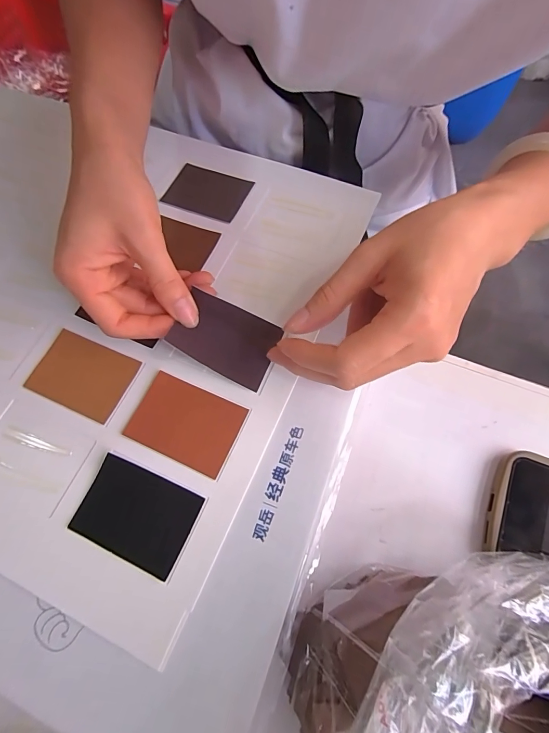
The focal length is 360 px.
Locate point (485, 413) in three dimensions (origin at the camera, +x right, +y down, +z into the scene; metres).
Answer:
(0.153, 0.034, 0.264)

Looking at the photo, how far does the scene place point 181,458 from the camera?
0.229 meters

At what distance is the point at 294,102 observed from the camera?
291 millimetres

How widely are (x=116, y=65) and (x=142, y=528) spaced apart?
0.292 meters

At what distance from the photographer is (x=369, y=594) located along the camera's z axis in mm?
205

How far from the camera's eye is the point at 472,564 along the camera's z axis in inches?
6.71

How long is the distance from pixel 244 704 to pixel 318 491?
0.110 m

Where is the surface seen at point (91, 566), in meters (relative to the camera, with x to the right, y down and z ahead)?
(-0.104, 0.114, 0.207)

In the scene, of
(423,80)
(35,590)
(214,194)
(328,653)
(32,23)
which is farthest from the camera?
(32,23)

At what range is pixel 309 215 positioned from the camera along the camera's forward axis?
29.9 centimetres

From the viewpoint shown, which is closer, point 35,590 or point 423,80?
point 35,590

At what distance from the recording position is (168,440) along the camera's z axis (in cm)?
23.3

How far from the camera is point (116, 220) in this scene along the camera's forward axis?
208 millimetres

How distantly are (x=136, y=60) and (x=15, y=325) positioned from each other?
20.8 cm

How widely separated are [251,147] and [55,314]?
22.6 cm

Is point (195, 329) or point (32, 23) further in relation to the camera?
point (32, 23)

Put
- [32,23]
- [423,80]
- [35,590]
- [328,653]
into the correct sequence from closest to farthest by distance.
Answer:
[328,653] < [35,590] < [423,80] < [32,23]

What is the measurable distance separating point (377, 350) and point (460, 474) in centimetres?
13.6

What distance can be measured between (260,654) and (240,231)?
0.279m

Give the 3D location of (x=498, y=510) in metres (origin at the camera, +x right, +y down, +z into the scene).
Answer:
(0.142, 0.091, 0.232)

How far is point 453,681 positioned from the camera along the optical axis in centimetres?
13.7

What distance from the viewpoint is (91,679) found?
189 mm
